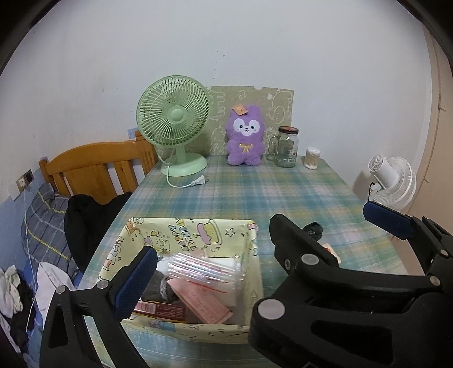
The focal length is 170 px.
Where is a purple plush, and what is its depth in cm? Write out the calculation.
Location: (246, 129)
Endpoints: (226, 135), (263, 135)
Size in the image = 263 - 226 = 37 px
Physical size ≈ 13.0 cm
Depth = focal length × physical size / size in the image = 170 × 13.0 / 37 = 59.7 cm
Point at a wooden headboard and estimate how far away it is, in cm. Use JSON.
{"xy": [82, 165], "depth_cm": 66.3}
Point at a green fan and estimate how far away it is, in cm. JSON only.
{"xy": [173, 107], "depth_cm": 39.6}
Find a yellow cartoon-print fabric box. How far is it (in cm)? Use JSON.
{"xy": [222, 238], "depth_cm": 25.2}
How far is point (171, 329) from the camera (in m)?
0.121
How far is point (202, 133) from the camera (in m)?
0.648
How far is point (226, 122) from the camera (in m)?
0.621
